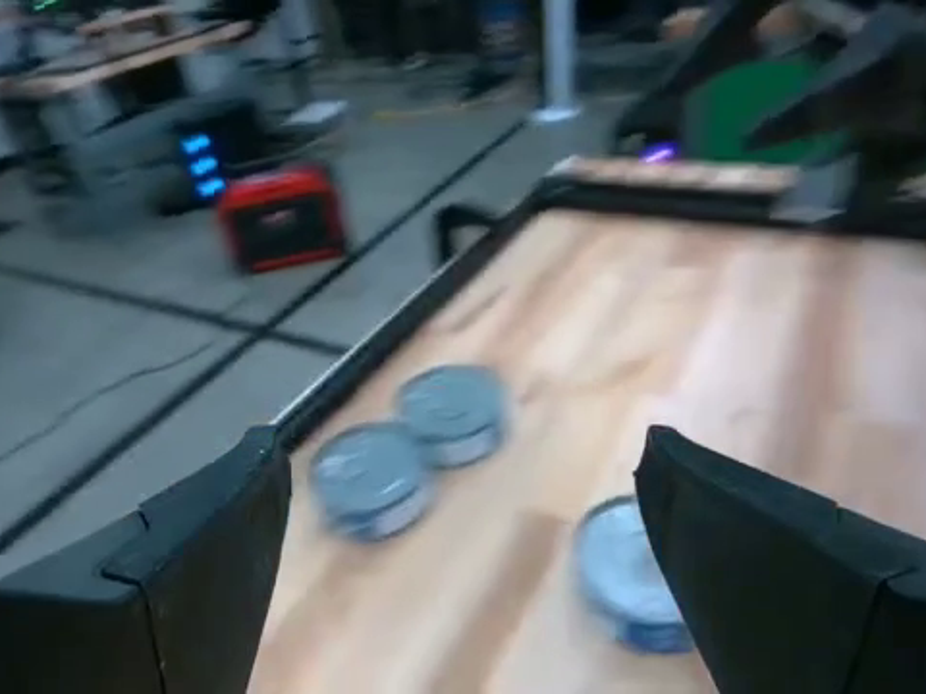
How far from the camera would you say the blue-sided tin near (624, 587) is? It's 347 millimetres away.
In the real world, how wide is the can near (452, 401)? Somewhere near 77 millimetres.
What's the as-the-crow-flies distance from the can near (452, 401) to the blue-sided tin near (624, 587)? Around 198 millimetres.
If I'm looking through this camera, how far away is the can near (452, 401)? 501 millimetres or so.
